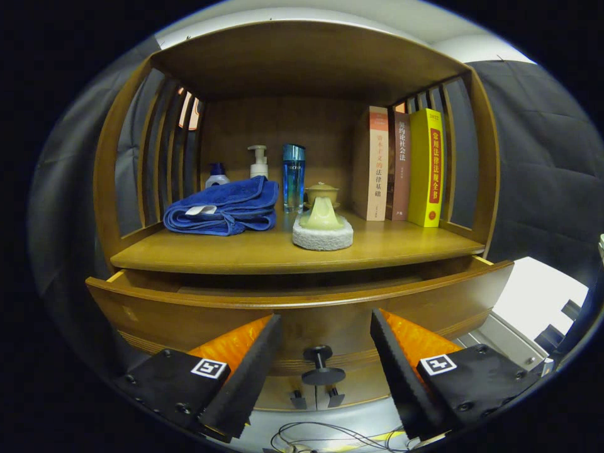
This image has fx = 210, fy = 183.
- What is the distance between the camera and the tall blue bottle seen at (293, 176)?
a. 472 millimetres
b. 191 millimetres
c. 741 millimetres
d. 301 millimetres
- a
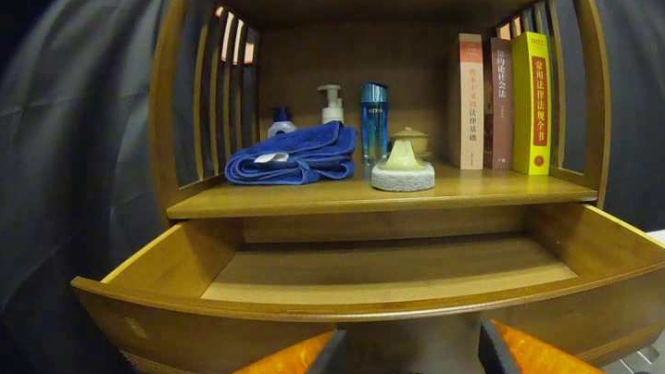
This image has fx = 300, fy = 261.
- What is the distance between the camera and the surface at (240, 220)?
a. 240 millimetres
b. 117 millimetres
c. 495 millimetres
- c
